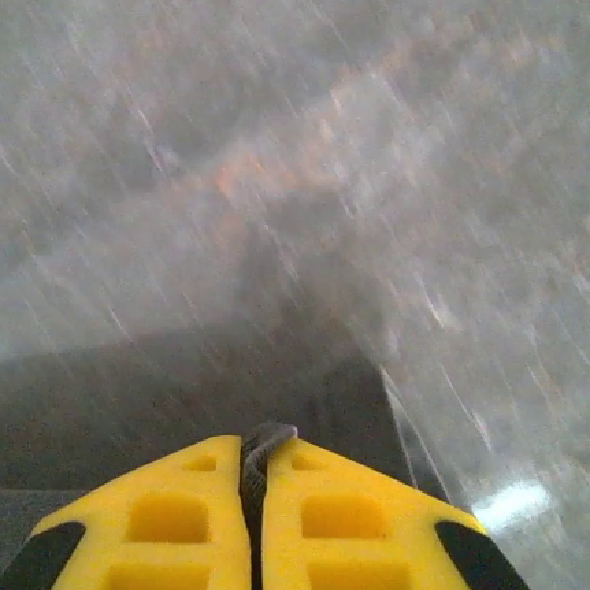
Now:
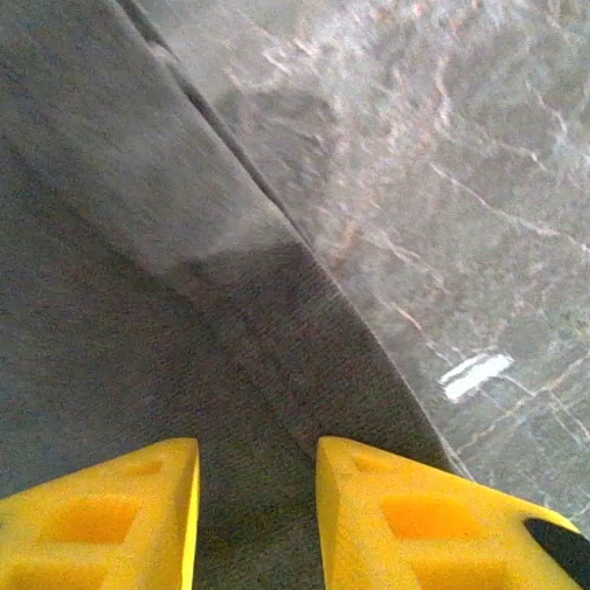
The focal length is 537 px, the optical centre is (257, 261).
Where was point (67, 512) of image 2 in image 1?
on the gripper
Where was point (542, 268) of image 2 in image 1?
out of view
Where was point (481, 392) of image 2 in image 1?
out of view
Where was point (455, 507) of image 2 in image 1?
on the gripper
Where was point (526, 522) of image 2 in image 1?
on the gripper
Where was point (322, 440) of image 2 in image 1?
on the gripper
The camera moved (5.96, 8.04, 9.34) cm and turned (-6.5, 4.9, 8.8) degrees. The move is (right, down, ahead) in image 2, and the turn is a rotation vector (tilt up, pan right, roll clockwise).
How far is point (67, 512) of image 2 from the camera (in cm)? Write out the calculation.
Match in image 1: it moves with the camera, so can't triangulate
Depth ≈ 7.0 cm
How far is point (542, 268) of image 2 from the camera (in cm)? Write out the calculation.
Match in image 1: out of view, so can't triangulate
Depth ≈ 10.4 cm
